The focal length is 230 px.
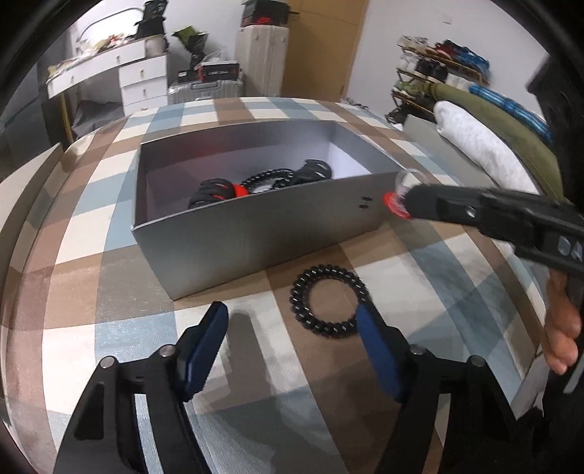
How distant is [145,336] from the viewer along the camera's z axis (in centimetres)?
10.6

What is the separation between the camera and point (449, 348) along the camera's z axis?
0.414ft

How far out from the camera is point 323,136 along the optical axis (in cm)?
20.6

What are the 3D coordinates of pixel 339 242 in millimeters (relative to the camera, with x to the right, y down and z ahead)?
(37, -5, 174)

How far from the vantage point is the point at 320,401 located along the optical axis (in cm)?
10.1

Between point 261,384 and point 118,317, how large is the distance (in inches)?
3.94

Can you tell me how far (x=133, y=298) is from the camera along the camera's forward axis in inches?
4.69

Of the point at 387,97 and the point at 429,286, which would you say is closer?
the point at 429,286

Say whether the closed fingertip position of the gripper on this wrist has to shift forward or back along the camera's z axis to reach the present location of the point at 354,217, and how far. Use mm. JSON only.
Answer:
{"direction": "forward", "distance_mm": 27}

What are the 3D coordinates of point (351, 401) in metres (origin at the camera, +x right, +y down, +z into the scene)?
(0.033, 0.086, 0.102)

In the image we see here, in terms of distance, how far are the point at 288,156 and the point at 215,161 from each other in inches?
2.83

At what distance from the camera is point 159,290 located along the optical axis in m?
0.127

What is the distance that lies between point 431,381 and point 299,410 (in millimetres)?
74

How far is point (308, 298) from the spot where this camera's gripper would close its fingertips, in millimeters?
16

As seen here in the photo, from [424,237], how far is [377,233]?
6.0cm

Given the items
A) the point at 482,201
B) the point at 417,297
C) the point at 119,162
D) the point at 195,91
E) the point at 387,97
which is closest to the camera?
the point at 482,201

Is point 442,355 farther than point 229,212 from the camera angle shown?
Yes

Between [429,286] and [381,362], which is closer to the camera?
[381,362]

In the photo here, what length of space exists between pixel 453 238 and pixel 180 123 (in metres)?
0.434

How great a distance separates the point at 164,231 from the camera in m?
0.086

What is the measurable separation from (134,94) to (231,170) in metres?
1.599

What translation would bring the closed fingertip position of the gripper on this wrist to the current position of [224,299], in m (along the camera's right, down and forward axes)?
(-0.042, -0.004, 0.001)

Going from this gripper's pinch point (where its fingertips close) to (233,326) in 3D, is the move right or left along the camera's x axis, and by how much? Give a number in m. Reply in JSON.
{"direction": "left", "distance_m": 0.034}

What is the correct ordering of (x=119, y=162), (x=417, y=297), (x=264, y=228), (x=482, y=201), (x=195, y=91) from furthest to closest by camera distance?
1. (x=195, y=91)
2. (x=119, y=162)
3. (x=417, y=297)
4. (x=264, y=228)
5. (x=482, y=201)

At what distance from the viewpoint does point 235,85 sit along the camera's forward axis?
1046 millimetres

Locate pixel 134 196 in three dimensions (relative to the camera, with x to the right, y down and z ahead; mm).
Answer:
(-78, -26, 89)

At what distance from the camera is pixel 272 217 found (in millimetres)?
115
